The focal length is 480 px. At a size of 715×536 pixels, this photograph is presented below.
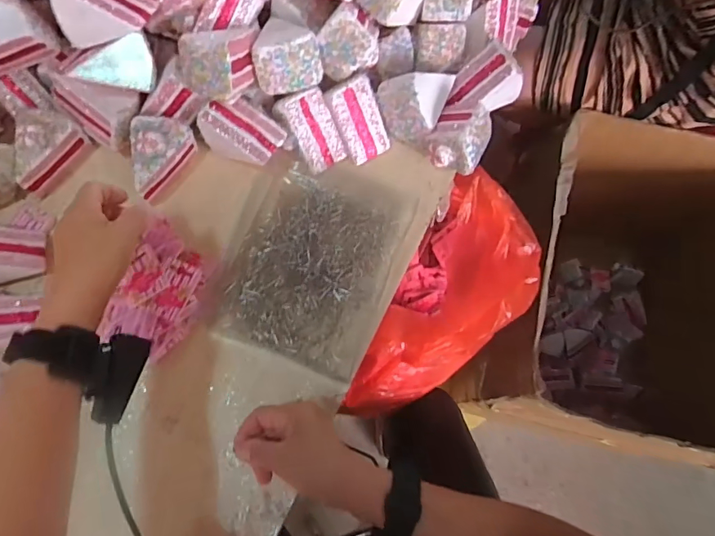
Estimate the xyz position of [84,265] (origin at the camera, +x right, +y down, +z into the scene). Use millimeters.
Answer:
(-213, -2, 356)

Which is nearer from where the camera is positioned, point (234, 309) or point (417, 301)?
point (234, 309)

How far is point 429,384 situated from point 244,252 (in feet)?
1.146

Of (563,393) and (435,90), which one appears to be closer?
(435,90)

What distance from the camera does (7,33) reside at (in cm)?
46.8

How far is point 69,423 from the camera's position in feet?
1.038

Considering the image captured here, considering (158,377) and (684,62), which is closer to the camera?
(158,377)

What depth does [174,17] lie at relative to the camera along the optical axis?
1.609 ft

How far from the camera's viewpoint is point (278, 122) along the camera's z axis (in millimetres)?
539

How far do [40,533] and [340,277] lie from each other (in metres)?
0.343

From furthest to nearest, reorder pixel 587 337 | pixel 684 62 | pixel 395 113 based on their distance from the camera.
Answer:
1. pixel 587 337
2. pixel 684 62
3. pixel 395 113

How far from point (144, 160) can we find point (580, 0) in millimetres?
950

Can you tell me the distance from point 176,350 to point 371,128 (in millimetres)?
336

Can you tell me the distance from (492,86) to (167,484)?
0.565 metres

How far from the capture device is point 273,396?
1.636ft

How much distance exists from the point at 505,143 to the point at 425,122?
115.0 centimetres

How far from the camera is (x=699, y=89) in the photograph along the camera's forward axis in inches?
38.33

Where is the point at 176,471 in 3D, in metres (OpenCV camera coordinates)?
(-0.185, 0.207, 0.473)

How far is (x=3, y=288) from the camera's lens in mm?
485

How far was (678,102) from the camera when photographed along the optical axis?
995 mm

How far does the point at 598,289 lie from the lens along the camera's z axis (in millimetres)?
1608

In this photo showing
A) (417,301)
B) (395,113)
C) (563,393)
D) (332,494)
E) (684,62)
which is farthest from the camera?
(563,393)

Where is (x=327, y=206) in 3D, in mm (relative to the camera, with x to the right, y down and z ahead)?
(-36, -71, 547)
